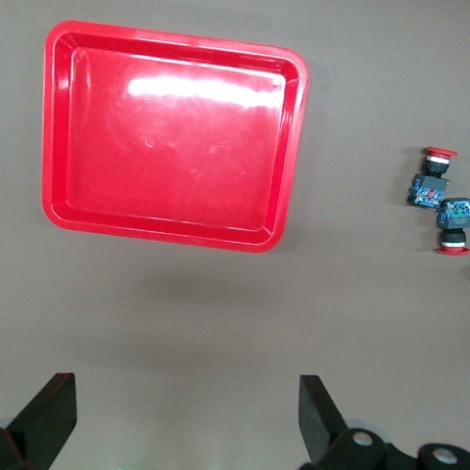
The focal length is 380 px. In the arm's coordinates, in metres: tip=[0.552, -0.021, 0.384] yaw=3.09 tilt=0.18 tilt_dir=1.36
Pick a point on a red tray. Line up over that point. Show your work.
Red tray: at (171, 129)
Spot straight below the gripper: (213, 209)
Offset right in the image ≈ -0.054 m
Offset up in the image ≈ 0.110 m
Image right, in the arm's axes = (cos(yaw), sin(yaw)) = (cos(3.09), sin(3.09)) = (-0.999, 0.052)
Image up, in the arm's axes = (-sin(yaw), cos(yaw)) = (-0.052, -0.999)
Move = offset right × image right + offset up × image up = -0.054 × (-0.999, 0.052) + 0.110 × (-0.052, -0.999) = (0.048, -0.113) m
Target = tip + move = (0.552, -0.021) + (0.048, -0.113) = (0.600, -0.134) m
Distance to move = √(0.048² + (-0.113)²) = 0.123 m
Lined up before the move (within 0.02 m)? 0.123 ≥ 0.02, so no
